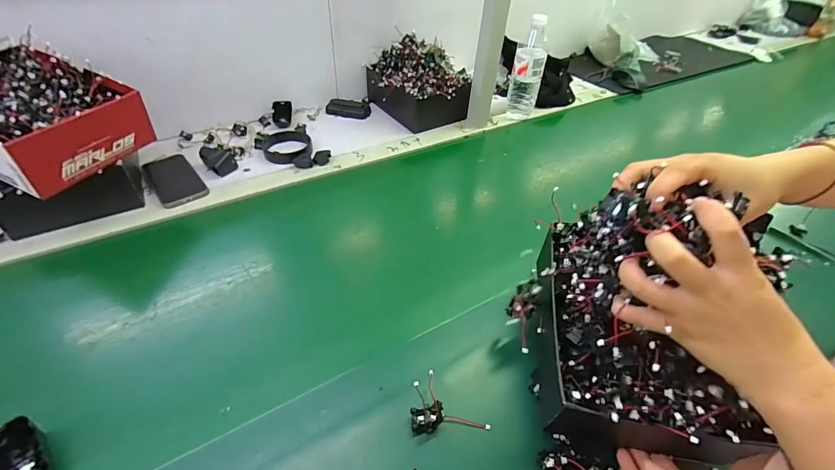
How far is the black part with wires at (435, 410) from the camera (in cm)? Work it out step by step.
Endpoints: (410, 425), (491, 425)
Actual size: about 8.9 cm
Size in pixels = 491 - 410 = 81 px
Focal length: about 380 px
Distance = focal length * actual size / size in pixels = 380 * 8.9 / 81 = 41.8 cm
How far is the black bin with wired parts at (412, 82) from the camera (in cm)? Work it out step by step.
Endpoints: (366, 81), (471, 81)
Actual size: about 25.0 cm
Size in pixels = 471 - 366 = 105 px
Distance = focal length * actual size / size in pixels = 380 * 25.0 / 105 = 90.5 cm
